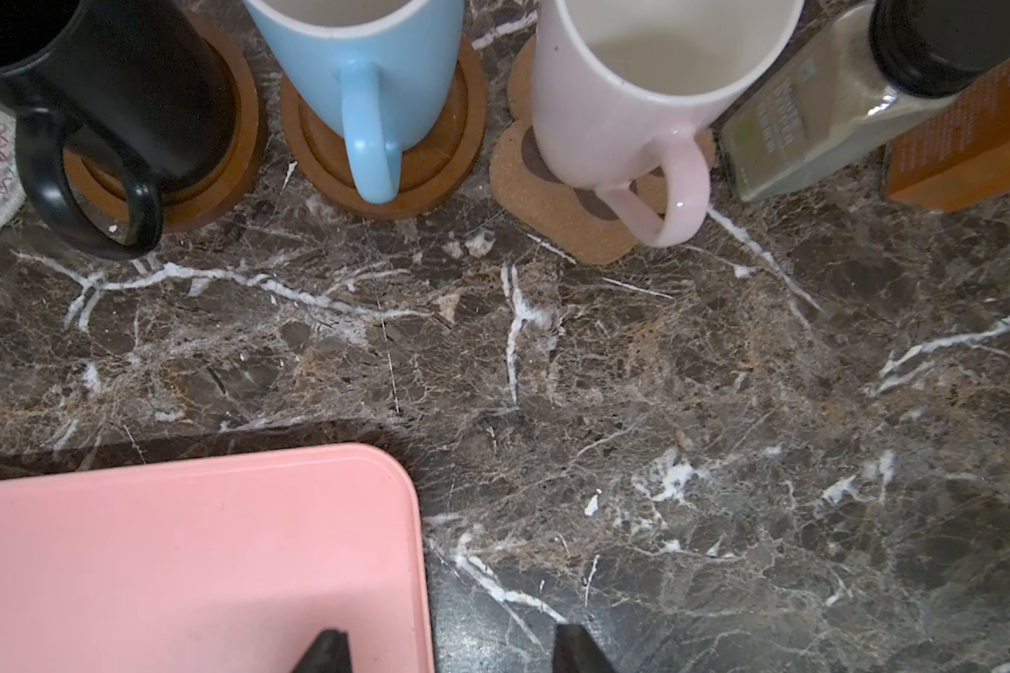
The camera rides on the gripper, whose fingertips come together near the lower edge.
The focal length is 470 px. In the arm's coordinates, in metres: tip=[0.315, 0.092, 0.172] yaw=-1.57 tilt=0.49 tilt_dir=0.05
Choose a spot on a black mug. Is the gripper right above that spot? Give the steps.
Black mug: pixel (79, 47)
Going straight down, the gripper lands at: (454, 493)
Gap right in the picture ≈ -0.124 m
Gap up in the picture ≈ 0.159 m
Picture right, in the arm's axes = (cos(yaw), sin(yaw)) = (cos(-1.57), sin(-1.57)) = (0.001, -1.000)
Picture up, in the arm's axes = (-sin(yaw), cos(yaw)) = (1.000, 0.001)
Move = gap right × picture right + gap up × picture up = -0.124 × (0.001, -1.000) + 0.159 × (1.000, 0.001) = (0.159, 0.124) m
New position = tip + move = (0.315, 0.092) + (0.159, 0.124) = (0.474, 0.216) m
Length of the move = √(0.159² + 0.124²) = 0.202 m
Lined up (within 0.02 m)? 0.202 ≥ 0.02, so no
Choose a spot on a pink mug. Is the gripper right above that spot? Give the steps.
Pink mug: pixel (628, 100)
Going straight down, the gripper lands at: (454, 493)
Gap right in the picture ≈ 0.057 m
Gap up in the picture ≈ 0.138 m
Picture right, in the arm's axes = (cos(yaw), sin(yaw)) = (cos(-1.57), sin(-1.57)) = (0.001, -1.000)
Picture up, in the arm's axes = (-sin(yaw), cos(yaw)) = (1.000, 0.001)
Move = gap right × picture right + gap up × picture up = 0.057 × (0.001, -1.000) + 0.138 × (1.000, 0.001) = (0.138, -0.057) m
New position = tip + move = (0.315, 0.092) + (0.138, -0.057) = (0.453, 0.035) m
Length of the move = √(0.138² + (-0.057)²) = 0.149 m
Lined up (within 0.02 m)? 0.149 ≥ 0.02, so no
